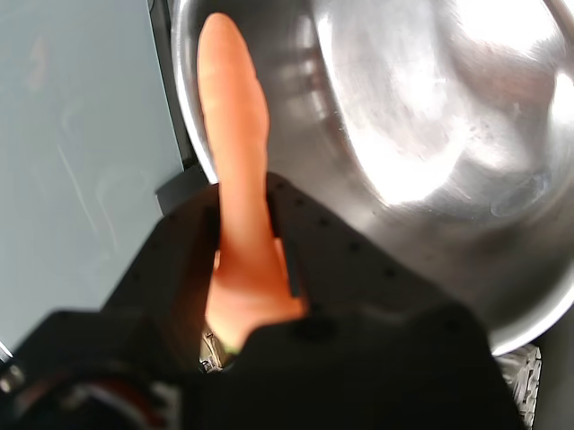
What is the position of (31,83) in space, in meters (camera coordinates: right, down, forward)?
(-0.259, -0.135, 0.301)

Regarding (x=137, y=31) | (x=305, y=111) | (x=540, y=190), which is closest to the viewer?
(x=540, y=190)

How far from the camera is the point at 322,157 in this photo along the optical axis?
25.2 centimetres

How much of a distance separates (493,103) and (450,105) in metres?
0.027

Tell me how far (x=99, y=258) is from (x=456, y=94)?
1.436 feet

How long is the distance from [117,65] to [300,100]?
0.245 m

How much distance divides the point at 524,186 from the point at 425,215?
0.233 feet

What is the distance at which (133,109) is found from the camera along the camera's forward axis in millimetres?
402

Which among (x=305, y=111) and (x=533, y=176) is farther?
(x=305, y=111)

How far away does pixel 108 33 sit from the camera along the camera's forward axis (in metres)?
0.337

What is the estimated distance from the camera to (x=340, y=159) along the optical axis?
25.4cm

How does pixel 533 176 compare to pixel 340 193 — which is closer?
pixel 533 176

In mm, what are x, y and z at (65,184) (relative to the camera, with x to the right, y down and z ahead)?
(-249, -35, 377)

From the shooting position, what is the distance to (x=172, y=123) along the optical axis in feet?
1.463

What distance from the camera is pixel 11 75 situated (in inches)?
10.97

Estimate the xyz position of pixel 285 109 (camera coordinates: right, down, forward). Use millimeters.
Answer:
(-1, -66, 239)

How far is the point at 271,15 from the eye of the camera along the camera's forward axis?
0.661 feet

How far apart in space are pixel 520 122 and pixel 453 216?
76 millimetres

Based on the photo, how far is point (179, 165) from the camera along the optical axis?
478mm

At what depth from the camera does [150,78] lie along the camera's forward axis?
15.71 inches

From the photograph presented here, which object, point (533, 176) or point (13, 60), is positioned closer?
point (533, 176)

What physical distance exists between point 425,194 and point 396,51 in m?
0.089

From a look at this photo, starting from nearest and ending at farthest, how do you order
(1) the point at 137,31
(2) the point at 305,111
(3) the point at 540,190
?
(3) the point at 540,190
(2) the point at 305,111
(1) the point at 137,31
